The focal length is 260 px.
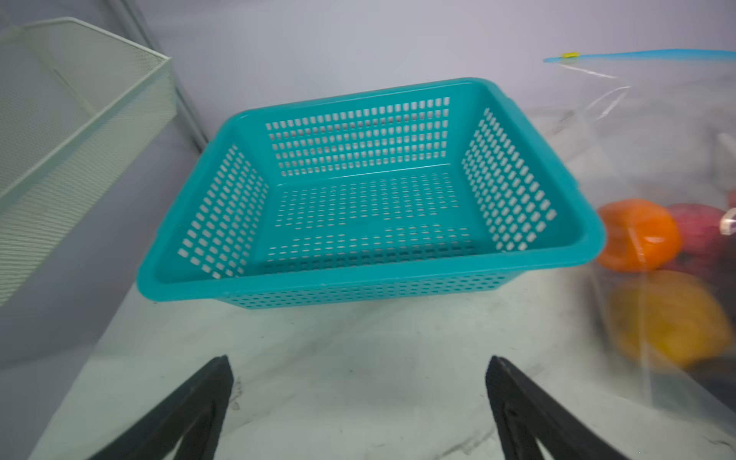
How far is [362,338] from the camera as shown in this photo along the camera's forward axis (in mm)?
256

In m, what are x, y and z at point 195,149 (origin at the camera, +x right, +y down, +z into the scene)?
(-0.338, -0.146, 0.526)

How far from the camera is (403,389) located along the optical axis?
224 millimetres

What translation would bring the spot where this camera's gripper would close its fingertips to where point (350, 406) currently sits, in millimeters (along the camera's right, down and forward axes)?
(-9, 93, 128)

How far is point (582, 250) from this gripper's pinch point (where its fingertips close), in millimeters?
162

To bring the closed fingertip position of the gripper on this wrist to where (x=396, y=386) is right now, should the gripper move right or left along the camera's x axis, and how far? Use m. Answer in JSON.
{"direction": "right", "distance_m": 0.031}

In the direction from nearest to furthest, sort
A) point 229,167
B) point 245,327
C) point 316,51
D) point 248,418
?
1. point 248,418
2. point 245,327
3. point 229,167
4. point 316,51

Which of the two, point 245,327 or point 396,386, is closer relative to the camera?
point 396,386

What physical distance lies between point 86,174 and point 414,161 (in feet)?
1.15

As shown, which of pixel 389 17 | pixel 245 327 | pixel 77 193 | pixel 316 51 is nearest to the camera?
pixel 77 193

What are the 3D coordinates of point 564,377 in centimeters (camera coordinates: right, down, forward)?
(16.8, 11.6, 21.3)

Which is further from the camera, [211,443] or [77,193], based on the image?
[77,193]

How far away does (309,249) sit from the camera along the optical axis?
0.33 metres

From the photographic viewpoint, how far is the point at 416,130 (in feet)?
1.18

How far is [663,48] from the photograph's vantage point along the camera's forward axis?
412 millimetres

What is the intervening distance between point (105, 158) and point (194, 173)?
77 millimetres

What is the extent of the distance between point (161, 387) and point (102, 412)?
0.183ft

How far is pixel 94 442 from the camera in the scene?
232 millimetres

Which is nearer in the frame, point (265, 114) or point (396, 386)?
point (396, 386)

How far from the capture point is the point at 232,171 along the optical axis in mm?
331

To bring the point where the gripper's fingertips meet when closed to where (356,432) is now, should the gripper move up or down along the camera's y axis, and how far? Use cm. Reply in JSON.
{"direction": "down", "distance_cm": 10.6}

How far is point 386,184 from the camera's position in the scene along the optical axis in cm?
38.1

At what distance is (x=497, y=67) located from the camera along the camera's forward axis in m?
0.43

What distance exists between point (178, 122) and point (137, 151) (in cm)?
29.0

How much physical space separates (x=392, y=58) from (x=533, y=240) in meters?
0.35

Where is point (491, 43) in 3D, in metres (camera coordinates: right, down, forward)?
(0.207, -0.273, 0.412)

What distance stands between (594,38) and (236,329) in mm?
640
